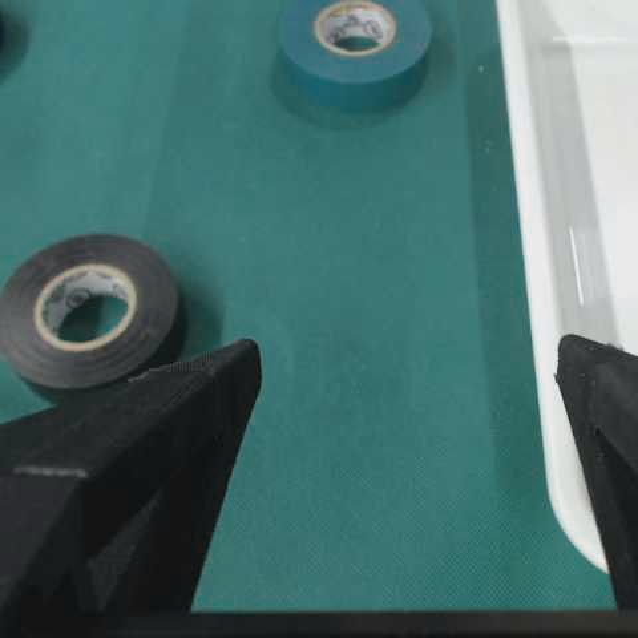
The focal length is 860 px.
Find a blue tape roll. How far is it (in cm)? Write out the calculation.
Pixel: (355, 53)
Endpoints: (283, 55), (425, 55)
Apparent size = 425 - 283 = 142 px
Real size ~ 6.3 cm
Depth = focal length * real size / apparent size = 860 * 6.3 / 142 = 38.2 cm
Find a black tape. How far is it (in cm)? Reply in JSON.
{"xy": [84, 266], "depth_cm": 32.1}
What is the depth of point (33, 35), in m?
0.41
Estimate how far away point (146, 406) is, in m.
0.11
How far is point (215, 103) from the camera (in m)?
0.39
